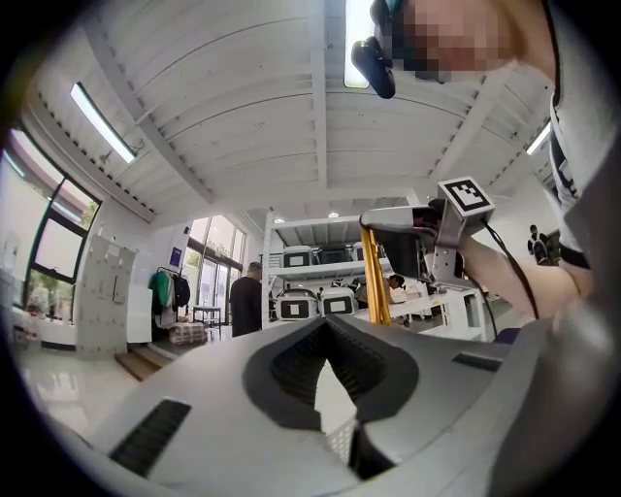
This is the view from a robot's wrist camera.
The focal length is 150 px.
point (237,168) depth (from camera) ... 167 cm
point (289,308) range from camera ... 108 cm
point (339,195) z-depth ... 207 cm
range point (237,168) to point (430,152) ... 270 cm
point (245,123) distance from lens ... 115 cm
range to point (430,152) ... 158 cm
